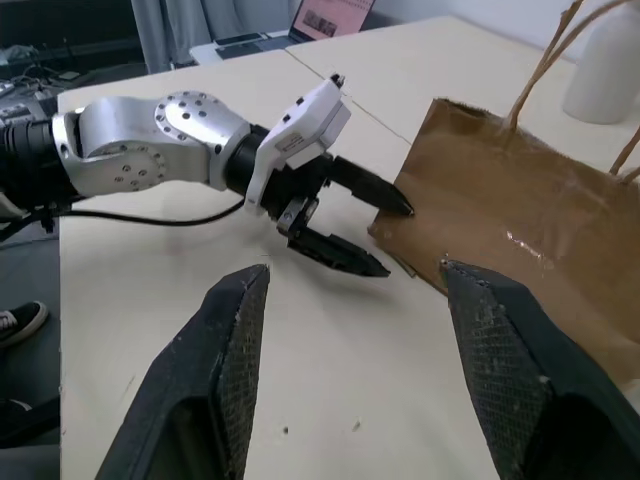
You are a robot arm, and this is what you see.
1. Could you estimate how far the spot at pixel 396,186 is from the camera?
32.3cm
2. I'm trying to tell which is farther from the camera, the spot at pixel 517,449 or the spot at pixel 369,447.
the spot at pixel 369,447
3. what depth is the spot at pixel 348,342 at
28.5cm
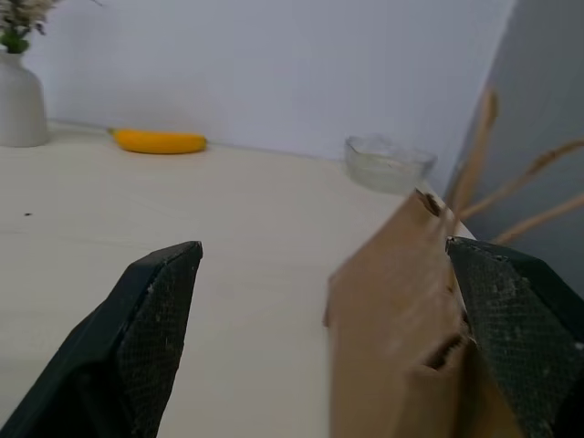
4. Could you estimate how far the spot at pixel 139,346 is from the camera?
6.4cm
5. I'm trying to tell which is farther from the camera, the spot at pixel 580,305 or the spot at pixel 219,143.
the spot at pixel 219,143
6. what depth is the spot at pixel 476,61 at
73.3cm
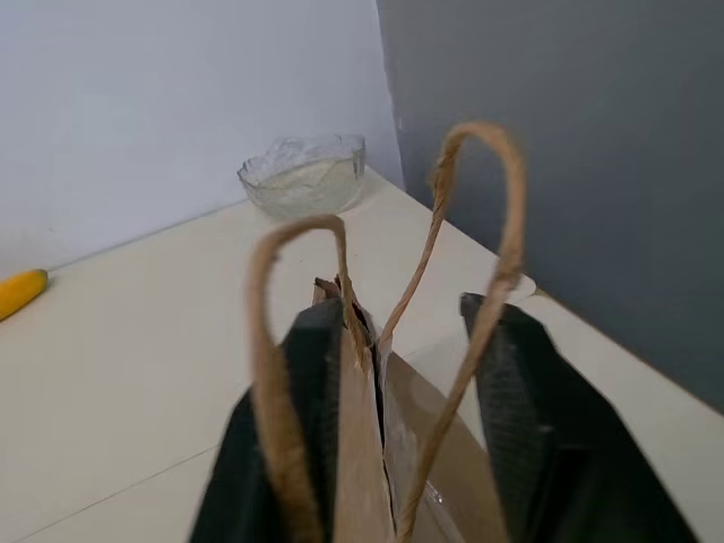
7. Could you estimate how far the spot at pixel 82,246 is from the camera?
66.6cm
8. I'm trying to tell which is farther from the camera, the spot at pixel 200,446 or the spot at pixel 406,108.
the spot at pixel 406,108
9. what depth is the spot at pixel 554,388 at
6.6cm
